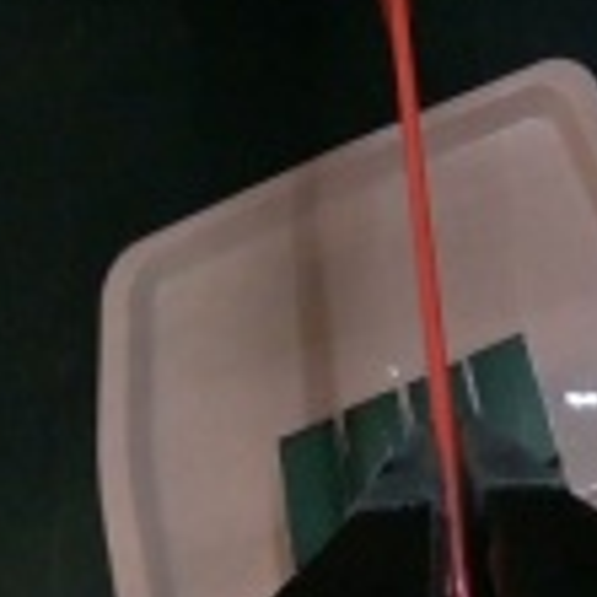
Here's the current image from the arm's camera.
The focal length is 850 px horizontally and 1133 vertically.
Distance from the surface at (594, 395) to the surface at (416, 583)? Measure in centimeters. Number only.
21.9
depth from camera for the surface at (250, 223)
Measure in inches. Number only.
14.5
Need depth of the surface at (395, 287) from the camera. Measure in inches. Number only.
13.3
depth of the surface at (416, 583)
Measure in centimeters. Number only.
9.5
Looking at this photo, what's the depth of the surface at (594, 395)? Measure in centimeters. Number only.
29.4
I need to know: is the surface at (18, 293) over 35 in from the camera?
No
